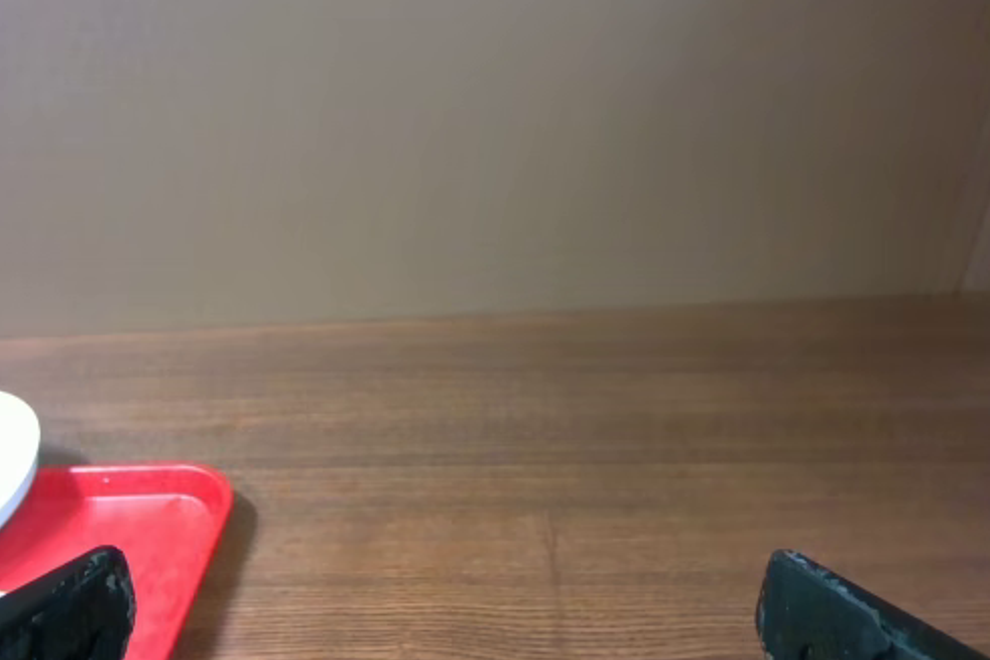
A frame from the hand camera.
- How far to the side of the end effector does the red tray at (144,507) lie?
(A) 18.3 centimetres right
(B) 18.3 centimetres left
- B
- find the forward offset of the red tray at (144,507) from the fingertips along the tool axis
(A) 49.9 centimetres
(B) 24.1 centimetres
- B
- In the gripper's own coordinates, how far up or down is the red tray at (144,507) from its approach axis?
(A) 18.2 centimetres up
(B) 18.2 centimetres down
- B
